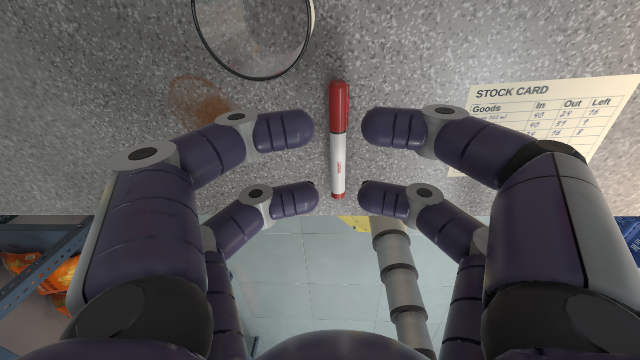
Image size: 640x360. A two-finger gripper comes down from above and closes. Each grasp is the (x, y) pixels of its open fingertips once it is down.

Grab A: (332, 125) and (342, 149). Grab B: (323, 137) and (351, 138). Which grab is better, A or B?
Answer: B

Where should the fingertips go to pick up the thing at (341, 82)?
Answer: [[320, 144], [354, 143]]

